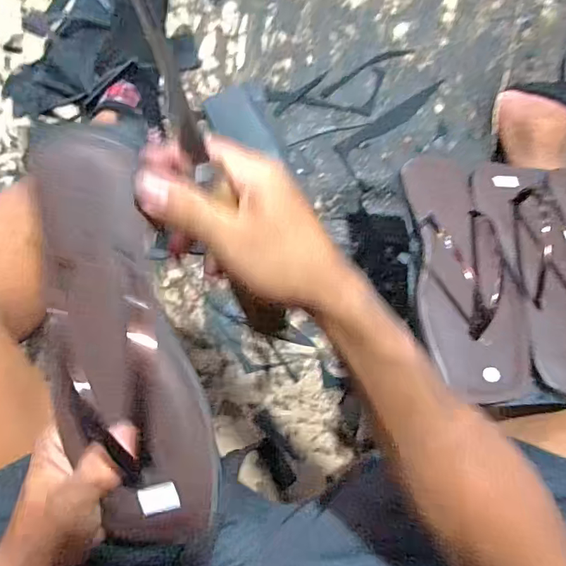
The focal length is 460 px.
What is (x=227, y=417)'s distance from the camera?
0.59 metres

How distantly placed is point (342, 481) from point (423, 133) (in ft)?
1.52

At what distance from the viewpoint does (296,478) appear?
1.923 feet

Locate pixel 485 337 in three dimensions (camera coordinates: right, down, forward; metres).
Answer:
(0.173, 0.047, 0.389)

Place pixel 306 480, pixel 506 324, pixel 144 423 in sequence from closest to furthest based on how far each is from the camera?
pixel 144 423, pixel 506 324, pixel 306 480

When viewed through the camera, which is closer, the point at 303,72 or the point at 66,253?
the point at 66,253

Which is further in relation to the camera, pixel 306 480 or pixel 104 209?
pixel 306 480

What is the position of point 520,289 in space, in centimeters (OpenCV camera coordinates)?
(21.6, 0.5, 41.4)

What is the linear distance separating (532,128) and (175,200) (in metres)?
0.50

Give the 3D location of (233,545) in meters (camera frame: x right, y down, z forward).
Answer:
(-0.046, 0.243, 0.422)

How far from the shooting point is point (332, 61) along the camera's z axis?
0.63 meters

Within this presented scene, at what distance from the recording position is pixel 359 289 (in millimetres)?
271

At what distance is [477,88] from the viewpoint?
24.52 inches

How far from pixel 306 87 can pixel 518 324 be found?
1.379 feet

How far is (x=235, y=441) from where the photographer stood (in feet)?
1.93

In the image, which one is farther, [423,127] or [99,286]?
[423,127]

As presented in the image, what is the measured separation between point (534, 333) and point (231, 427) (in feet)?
1.22

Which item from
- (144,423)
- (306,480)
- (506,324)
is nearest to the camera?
(144,423)

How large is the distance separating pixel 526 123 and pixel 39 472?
620 mm

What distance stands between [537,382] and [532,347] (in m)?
0.03

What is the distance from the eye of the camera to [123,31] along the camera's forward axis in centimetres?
61.3

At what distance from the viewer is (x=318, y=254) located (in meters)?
0.27

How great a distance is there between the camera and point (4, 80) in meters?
0.62
